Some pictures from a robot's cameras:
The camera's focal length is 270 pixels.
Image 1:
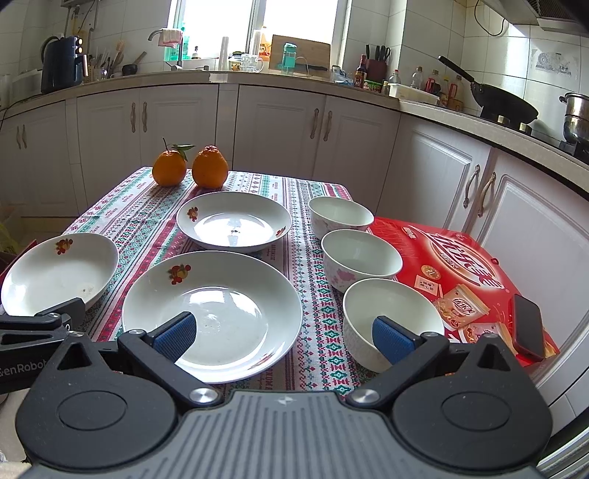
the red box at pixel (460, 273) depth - 18.0 inches.
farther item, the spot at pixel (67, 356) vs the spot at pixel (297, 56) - The spot at pixel (297, 56).
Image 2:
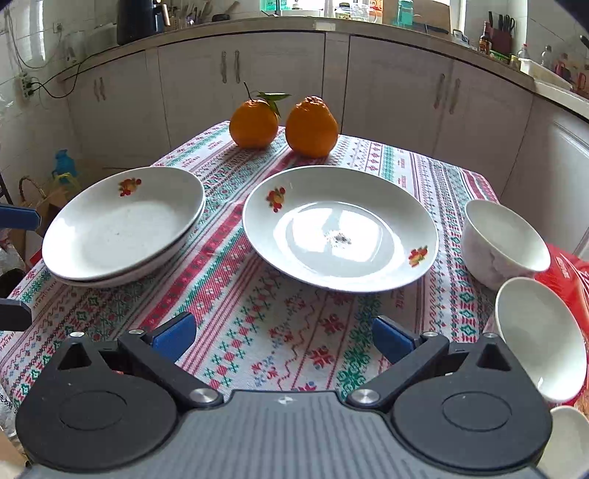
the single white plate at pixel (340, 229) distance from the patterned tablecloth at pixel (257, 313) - 5.0 inches.
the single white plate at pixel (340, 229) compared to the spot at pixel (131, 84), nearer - The single white plate at pixel (340, 229).
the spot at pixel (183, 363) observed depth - 6.6 inches.
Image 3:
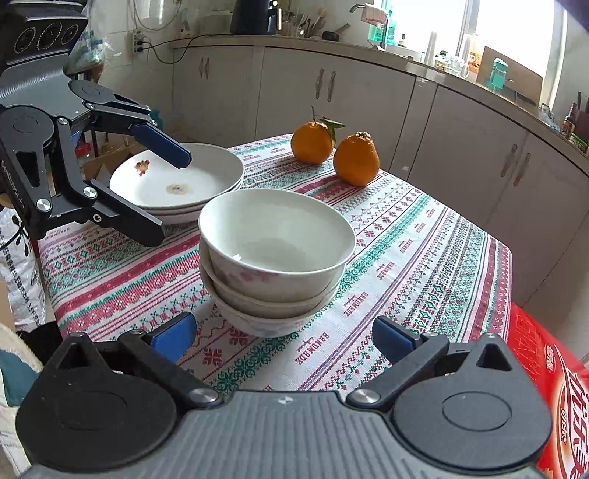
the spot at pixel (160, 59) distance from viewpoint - 54.5 inches.
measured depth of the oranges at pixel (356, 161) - 16.7 inches.
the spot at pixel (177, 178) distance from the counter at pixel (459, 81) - 37.6 inches.
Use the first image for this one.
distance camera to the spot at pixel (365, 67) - 51.7 inches.
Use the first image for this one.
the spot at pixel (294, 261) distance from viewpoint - 15.8 inches.
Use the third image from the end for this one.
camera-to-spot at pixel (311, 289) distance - 13.9 inches.
